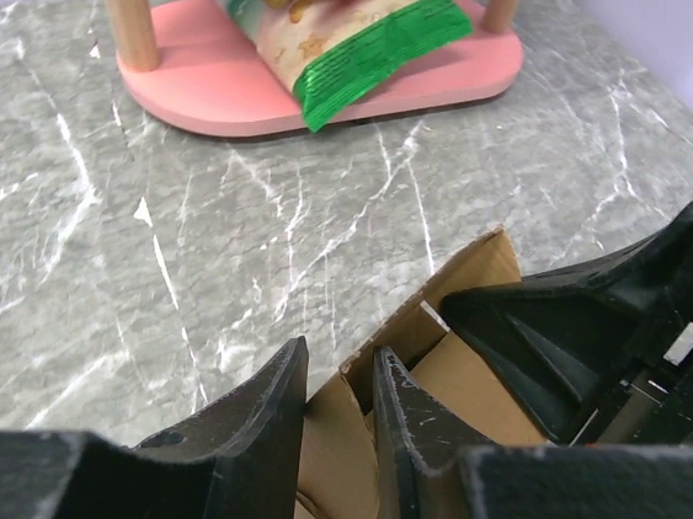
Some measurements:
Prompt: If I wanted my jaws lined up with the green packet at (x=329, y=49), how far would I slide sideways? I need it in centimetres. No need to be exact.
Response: The side offset from the fingertips to the green packet at (x=329, y=49) works out to 2cm left.

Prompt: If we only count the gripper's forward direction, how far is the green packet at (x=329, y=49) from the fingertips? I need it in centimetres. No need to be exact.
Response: The fingertips would draw even with the green packet at (x=329, y=49) after a forward move of 29cm.

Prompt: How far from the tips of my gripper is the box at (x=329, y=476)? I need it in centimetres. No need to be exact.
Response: The gap from the gripper tips to the box at (x=329, y=476) is around 5cm.

